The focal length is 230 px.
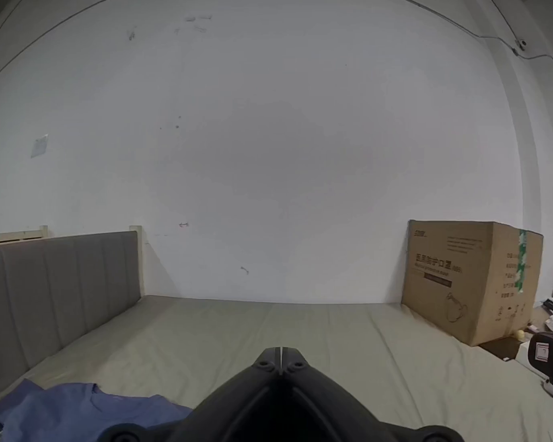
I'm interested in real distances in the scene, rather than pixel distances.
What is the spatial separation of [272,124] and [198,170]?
1.502 ft

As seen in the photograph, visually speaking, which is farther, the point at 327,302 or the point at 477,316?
the point at 327,302

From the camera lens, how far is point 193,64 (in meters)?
1.16

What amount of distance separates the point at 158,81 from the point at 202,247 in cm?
107.8

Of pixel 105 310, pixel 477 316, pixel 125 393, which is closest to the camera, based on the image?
pixel 125 393

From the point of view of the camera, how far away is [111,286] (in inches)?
31.28

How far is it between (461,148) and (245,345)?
5.575 ft

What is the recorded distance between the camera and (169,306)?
96.5cm

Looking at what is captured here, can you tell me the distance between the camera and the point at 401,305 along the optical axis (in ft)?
3.65

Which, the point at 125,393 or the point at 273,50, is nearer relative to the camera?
the point at 125,393

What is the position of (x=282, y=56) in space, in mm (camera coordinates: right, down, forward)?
(29, -1007, 1173)

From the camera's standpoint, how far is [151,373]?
45.5 centimetres

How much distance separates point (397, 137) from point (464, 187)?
22.39 inches

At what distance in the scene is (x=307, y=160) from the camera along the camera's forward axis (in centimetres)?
116.1

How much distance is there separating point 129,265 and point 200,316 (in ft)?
1.47

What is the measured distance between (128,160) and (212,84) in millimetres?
645

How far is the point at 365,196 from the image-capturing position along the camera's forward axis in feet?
3.83

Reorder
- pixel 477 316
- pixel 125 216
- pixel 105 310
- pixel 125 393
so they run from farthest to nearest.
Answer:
1. pixel 125 216
2. pixel 105 310
3. pixel 477 316
4. pixel 125 393

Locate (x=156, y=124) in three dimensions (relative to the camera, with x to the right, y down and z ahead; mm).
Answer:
(-681, -573, 1139)

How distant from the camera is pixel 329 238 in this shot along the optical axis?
1.16m

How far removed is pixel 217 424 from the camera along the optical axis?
4.7 cm

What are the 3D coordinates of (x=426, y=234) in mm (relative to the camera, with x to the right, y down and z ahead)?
(782, 51, 1033)

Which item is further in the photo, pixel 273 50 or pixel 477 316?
pixel 273 50
